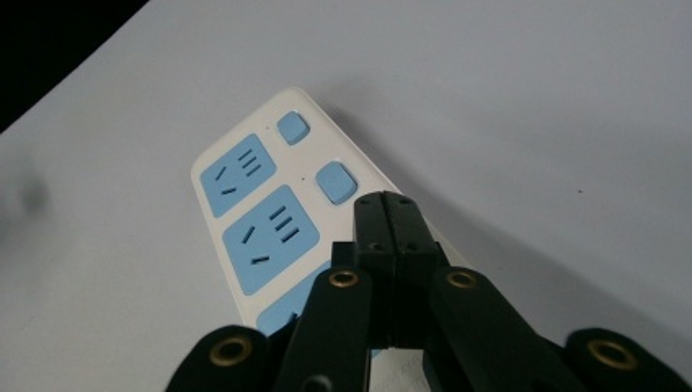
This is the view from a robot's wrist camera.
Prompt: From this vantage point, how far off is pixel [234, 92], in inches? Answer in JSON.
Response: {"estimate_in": 10.0}

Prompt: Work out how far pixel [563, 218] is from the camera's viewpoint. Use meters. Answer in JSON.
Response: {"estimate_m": 0.123}

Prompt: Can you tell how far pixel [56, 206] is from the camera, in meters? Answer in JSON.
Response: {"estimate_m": 0.280}

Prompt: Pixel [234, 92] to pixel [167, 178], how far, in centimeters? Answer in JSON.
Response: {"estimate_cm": 7.6}

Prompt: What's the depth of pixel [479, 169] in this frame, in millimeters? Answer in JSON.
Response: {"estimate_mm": 146}

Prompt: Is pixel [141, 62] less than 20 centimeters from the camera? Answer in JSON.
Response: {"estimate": false}

